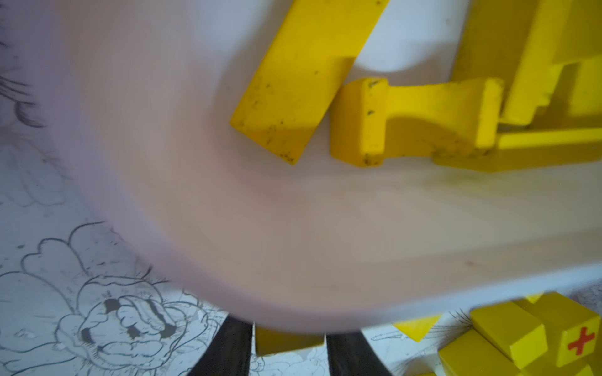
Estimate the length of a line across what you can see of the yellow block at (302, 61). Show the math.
True size ≈ 2.9 cm
Edge pixels: (271, 44), (342, 83)
Size in pixels = √((342 - 271)² + (83 - 44)²) = 81 px
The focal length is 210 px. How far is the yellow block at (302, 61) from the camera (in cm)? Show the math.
Depth = focal length × true size / size in pixels = 210 × 2.9 / 81 = 7.5 cm
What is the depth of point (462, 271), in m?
0.054
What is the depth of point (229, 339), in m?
0.067
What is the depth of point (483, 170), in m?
0.087
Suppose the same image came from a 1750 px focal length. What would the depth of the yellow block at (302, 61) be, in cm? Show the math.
Depth = focal length × true size / size in pixels = 1750 × 2.9 / 81 = 62.7 cm
